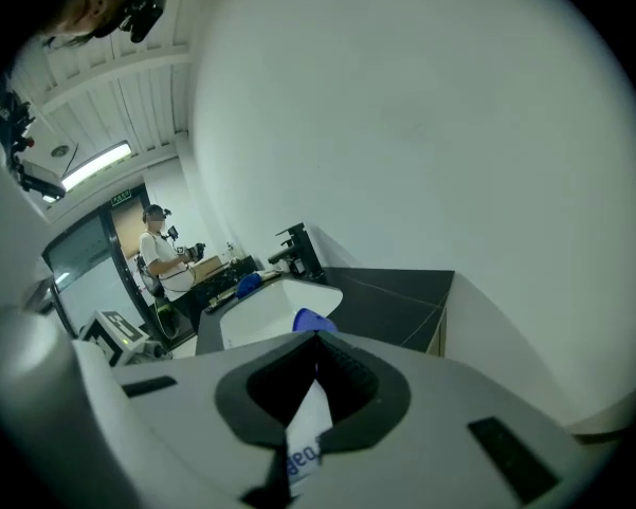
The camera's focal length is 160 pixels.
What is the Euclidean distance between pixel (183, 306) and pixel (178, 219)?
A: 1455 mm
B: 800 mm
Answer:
A
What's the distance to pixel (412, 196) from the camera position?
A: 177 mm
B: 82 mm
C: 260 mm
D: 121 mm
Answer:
C
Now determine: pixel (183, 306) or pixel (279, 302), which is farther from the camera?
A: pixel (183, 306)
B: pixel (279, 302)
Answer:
A
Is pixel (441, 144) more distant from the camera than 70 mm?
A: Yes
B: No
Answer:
A
